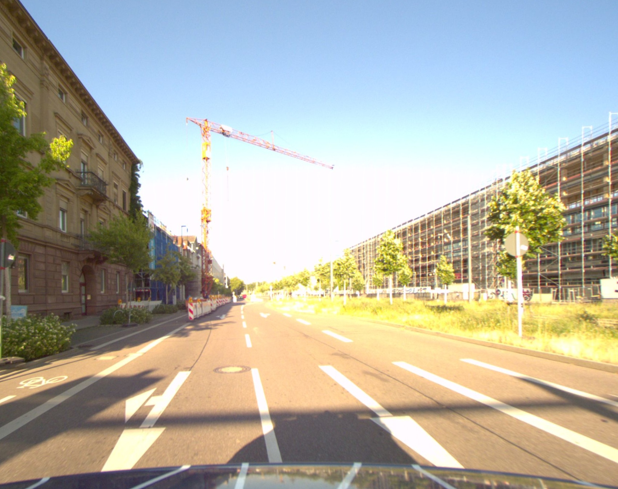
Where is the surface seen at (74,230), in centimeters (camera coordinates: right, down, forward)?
(-1463, -101, 1865)

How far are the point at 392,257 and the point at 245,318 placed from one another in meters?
10.3

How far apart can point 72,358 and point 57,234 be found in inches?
466

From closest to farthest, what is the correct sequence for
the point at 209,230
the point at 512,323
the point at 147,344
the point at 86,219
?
1. the point at 147,344
2. the point at 512,323
3. the point at 86,219
4. the point at 209,230

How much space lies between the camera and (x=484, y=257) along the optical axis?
70.0 meters

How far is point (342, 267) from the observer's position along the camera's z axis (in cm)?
3155

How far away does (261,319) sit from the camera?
67.3 ft

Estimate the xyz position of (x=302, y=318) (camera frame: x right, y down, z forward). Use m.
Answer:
(-0.54, 4.67, 20.89)

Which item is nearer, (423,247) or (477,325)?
(477,325)

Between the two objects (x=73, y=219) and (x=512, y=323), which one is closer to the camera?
(x=512, y=323)

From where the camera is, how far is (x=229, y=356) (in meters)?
8.44

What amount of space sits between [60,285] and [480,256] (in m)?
70.8

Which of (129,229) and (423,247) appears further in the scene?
(423,247)

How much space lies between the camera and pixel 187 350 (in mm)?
9458

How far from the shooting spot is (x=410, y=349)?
9.64 meters

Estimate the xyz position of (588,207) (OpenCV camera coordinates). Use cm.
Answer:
(3464, -392, 5164)

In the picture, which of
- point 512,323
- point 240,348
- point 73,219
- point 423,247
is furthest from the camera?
point 423,247

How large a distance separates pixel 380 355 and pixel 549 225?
7.43m

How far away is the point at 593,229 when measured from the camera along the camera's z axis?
5029cm

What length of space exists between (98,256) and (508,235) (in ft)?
71.1

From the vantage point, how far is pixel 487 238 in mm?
13570

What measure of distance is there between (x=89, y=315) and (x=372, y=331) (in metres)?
19.2

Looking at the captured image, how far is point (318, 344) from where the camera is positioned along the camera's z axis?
10.6 meters
